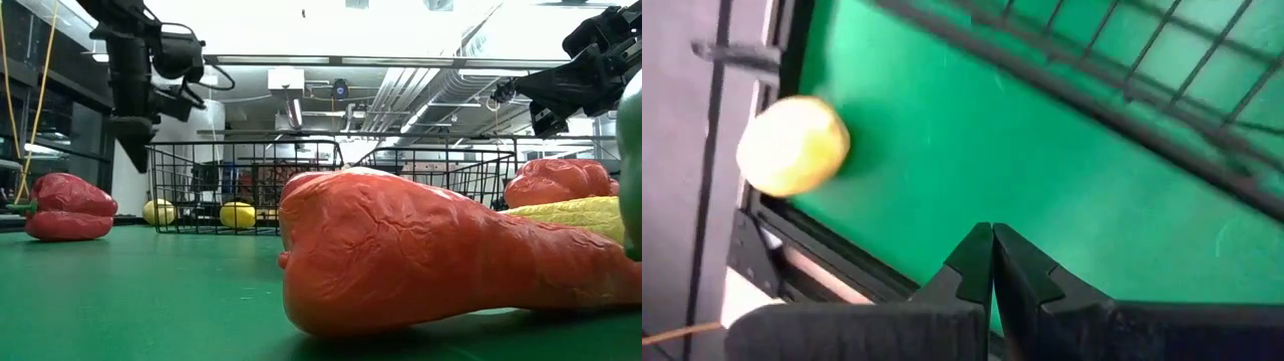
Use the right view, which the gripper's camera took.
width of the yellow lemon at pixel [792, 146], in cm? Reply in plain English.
From the image, the width of the yellow lemon at pixel [792, 146] is estimated at 7.5 cm.
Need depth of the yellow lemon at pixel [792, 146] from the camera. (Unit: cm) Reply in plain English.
The distance from the camera to the yellow lemon at pixel [792, 146] comes out to 20.1 cm.
